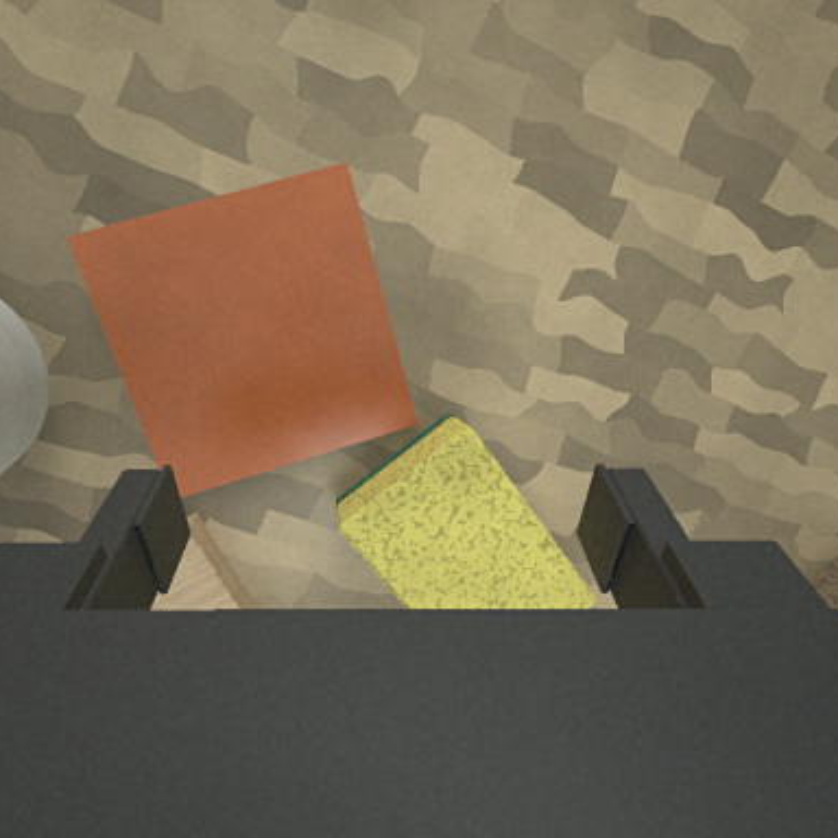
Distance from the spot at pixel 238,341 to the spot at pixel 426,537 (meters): 0.100
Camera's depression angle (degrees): 73
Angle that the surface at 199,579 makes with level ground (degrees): 0
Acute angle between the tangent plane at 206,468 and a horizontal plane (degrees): 0
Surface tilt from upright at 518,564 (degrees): 90
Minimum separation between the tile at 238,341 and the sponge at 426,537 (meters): 0.004
